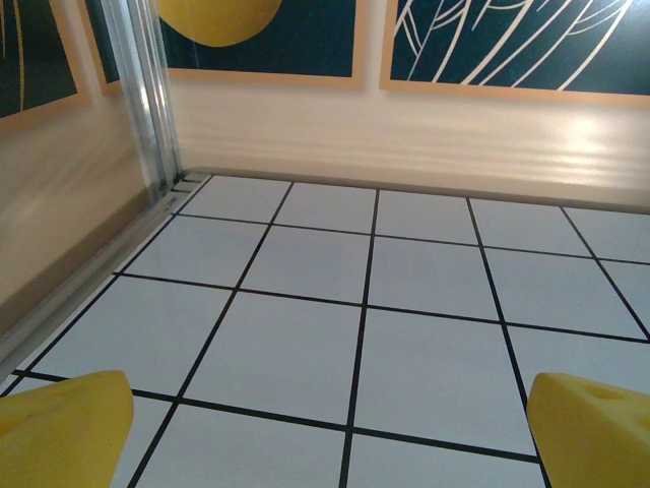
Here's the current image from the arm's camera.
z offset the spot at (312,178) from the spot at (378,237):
11.8 cm
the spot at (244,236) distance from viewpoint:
37.6 cm
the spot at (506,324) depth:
28.6 cm
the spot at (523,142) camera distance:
44.3 cm
